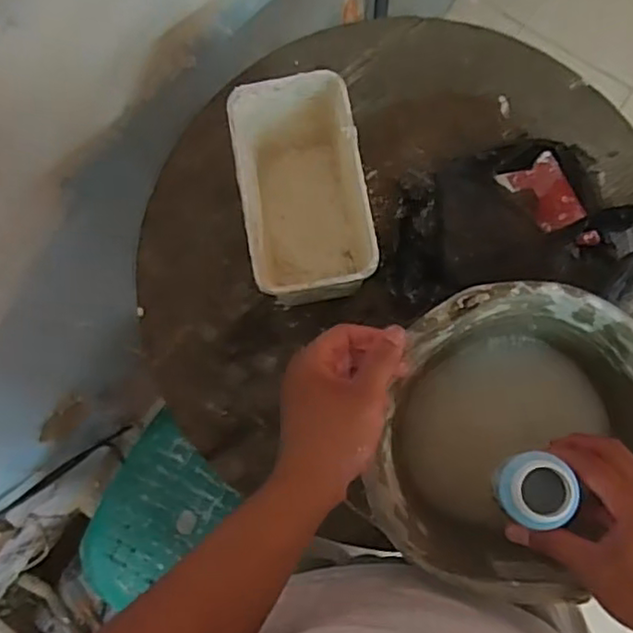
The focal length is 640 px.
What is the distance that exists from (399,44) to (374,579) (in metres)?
0.568

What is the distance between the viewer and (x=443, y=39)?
0.734m

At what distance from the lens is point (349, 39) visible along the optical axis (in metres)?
0.731

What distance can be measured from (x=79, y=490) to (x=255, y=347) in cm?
80.7

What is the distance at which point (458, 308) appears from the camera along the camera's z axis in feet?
1.715

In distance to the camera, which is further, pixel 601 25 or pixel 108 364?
pixel 601 25

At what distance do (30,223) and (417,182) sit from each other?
1.340 ft

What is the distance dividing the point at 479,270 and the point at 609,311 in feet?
0.482

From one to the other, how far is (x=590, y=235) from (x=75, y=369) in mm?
742

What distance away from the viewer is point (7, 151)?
0.577m

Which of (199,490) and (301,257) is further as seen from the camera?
(199,490)

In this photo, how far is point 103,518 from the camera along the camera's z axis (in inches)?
36.27

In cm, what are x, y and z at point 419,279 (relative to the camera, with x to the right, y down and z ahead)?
(10.6, -3.9, 65.8)

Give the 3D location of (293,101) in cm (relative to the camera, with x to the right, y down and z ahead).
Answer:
(-2.1, -20.3, 60.1)

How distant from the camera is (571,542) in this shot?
0.448 metres

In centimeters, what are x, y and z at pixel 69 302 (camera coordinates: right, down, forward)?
(-32.4, -1.9, 83.6)

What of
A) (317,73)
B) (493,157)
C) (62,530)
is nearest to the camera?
(317,73)

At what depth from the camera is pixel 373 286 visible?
0.688m

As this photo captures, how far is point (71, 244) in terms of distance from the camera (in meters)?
0.761

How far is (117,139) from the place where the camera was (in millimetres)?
714

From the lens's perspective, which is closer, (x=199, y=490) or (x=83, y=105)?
(x=83, y=105)

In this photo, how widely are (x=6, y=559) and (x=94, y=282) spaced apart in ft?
2.343

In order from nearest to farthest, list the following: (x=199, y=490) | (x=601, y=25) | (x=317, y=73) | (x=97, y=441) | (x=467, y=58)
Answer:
(x=317, y=73), (x=467, y=58), (x=199, y=490), (x=97, y=441), (x=601, y=25)
